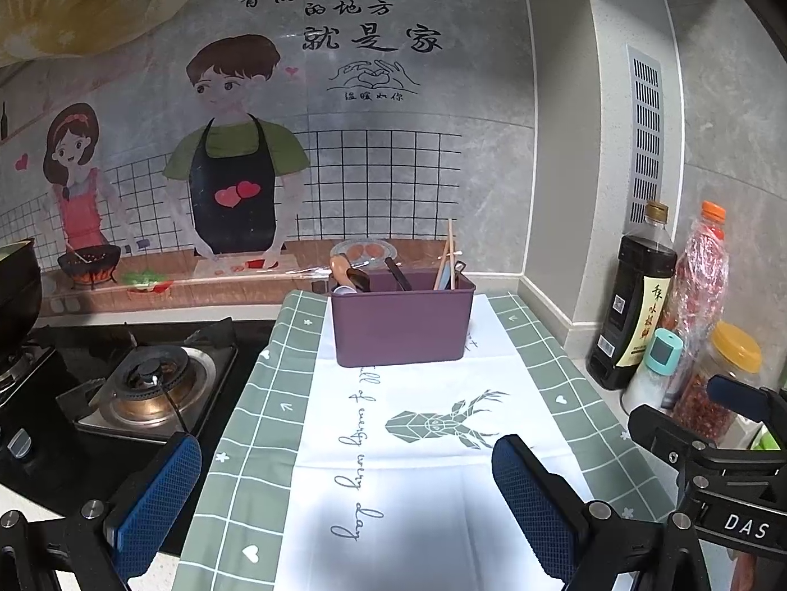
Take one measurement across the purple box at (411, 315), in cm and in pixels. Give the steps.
True size ≈ 18.1 cm
Opposite edges: (333, 320), (469, 313)
Size in pixels = √((469 - 333)² + (320 - 313)²) = 136 px
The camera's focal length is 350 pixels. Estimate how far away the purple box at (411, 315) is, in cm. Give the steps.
Depth = focal length × true size / size in pixels = 350 × 18.1 / 136 = 46.6 cm
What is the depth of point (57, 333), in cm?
58.9
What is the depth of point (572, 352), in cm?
45.3
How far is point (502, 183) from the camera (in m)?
0.53
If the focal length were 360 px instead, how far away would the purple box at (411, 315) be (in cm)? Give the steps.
Depth = focal length × true size / size in pixels = 360 × 18.1 / 136 = 47.9 cm
